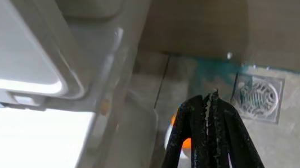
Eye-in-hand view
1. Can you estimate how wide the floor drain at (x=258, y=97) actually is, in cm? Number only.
9.6
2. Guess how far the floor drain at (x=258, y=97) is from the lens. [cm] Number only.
75.7
